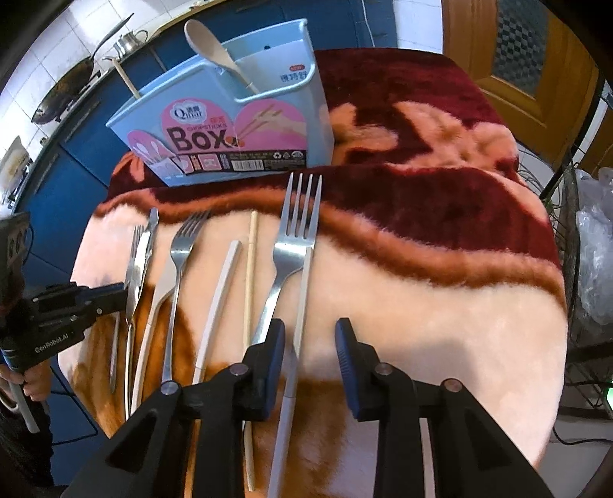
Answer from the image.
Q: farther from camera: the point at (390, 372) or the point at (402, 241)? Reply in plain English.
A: Comparing the point at (402, 241) and the point at (390, 372), the more distant object is the point at (402, 241).
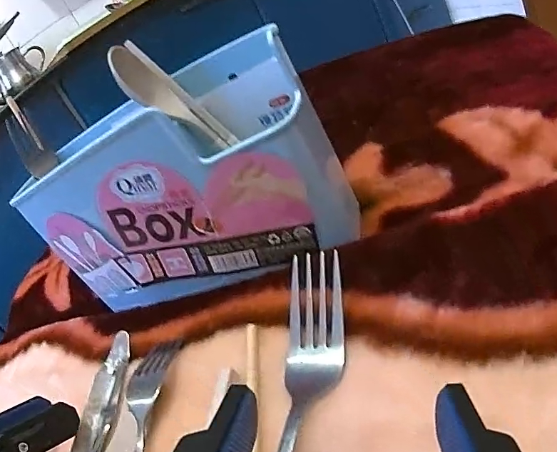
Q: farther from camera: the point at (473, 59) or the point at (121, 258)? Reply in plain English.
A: Comparing the point at (121, 258) and the point at (473, 59), the more distant object is the point at (473, 59).
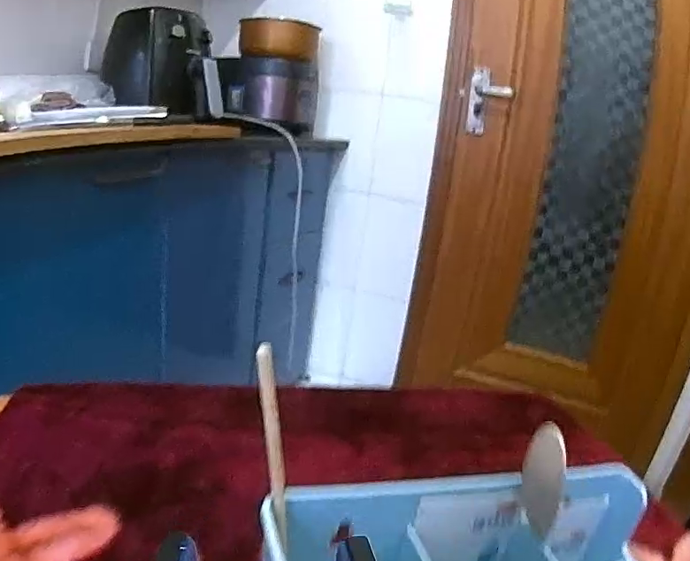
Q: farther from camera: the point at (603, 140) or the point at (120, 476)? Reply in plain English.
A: Comparing the point at (120, 476) and the point at (603, 140), the more distant object is the point at (603, 140).
